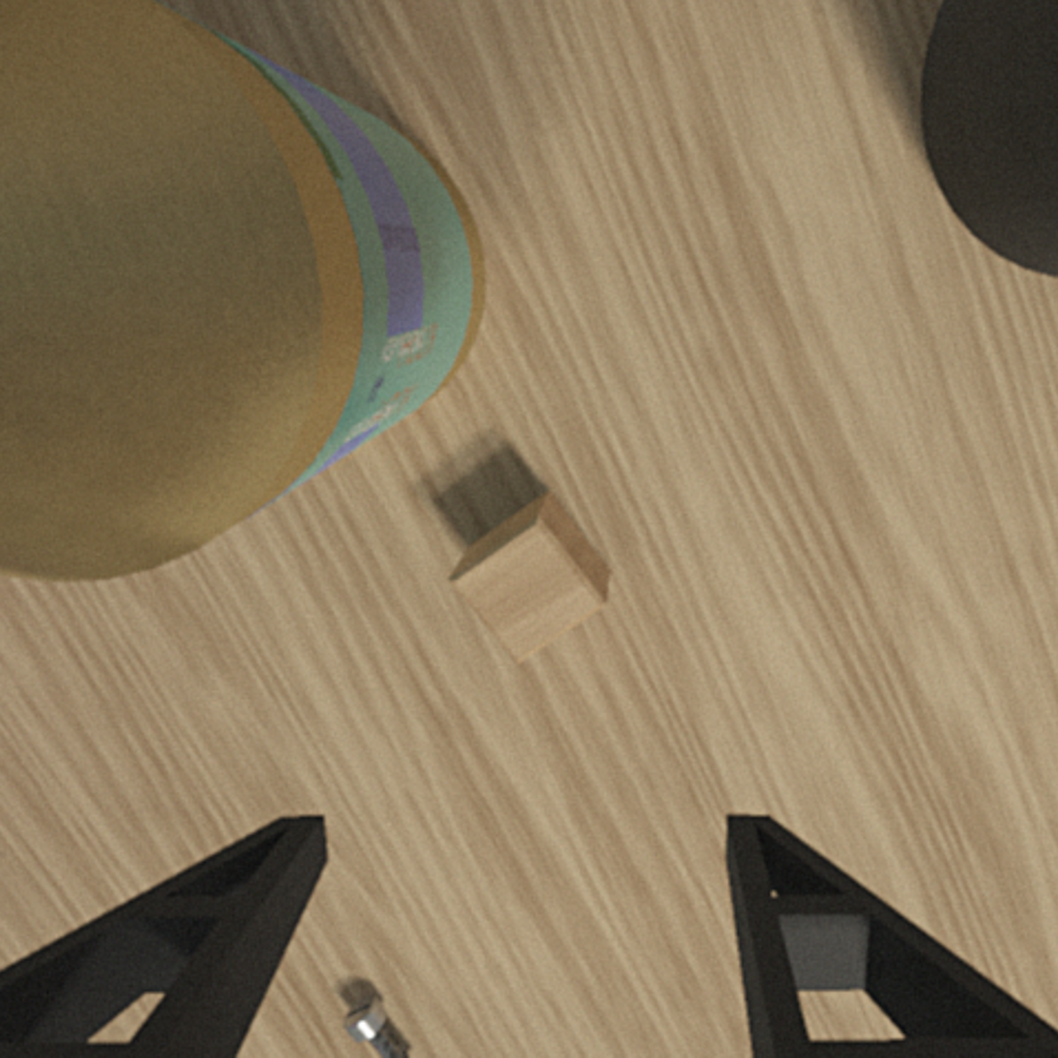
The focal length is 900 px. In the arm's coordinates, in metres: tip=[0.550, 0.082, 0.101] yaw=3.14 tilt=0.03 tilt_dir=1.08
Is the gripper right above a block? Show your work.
Block: pixel (532, 578)
Where the gripper would land: (594, 515)
Error right in the picture ~ -0.010 m
Error up in the picture ~ -0.006 m
Picture right, in the arm's axes = (cos(yaw), sin(yaw)) = (cos(3.14), sin(3.14)) = (-1.000, 0.002)
Picture up, in the arm's axes = (-sin(yaw), cos(yaw)) = (-0.002, -1.000)
Move = error right * picture right + error up * picture up = -0.010 * (-1.000, 0.002) + (-0.006) * (-0.002, -1.000) = (0.010, 0.006) m
Target = tip + move = (0.550, 0.082) + (0.010, 0.006) = (0.560, 0.088) m
Length of the move = sqrt(0.010**2 + 0.006**2) = 0.012 m
Lined up (within 0.02 m)? 0.012 < 0.02, so yes
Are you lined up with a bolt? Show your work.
Bolt: pixel (372, 1028)
Where the gripper would land: (594, 515)
Error right in the picture ~ -0.054 m
Error up in the picture ~ -0.124 m
Picture right, in the arm's axes = (cos(yaw), sin(yaw)) = (cos(3.14), sin(3.14)) = (-1.000, 0.002)
Picture up, in the arm's axes = (-sin(yaw), cos(yaw)) = (-0.002, -1.000)
Move = error right * picture right + error up * picture up = -0.054 * (-1.000, 0.002) + (-0.124) * (-0.002, -1.000) = (0.054, 0.124) m
Target = tip + move = (0.550, 0.082) + (0.054, 0.124) = (0.604, 0.206) m
Length of the move = sqrt(0.054**2 + 0.124**2) = 0.135 m
Lined up (within 0.02 m)? 0.135 >= 0.02, so no
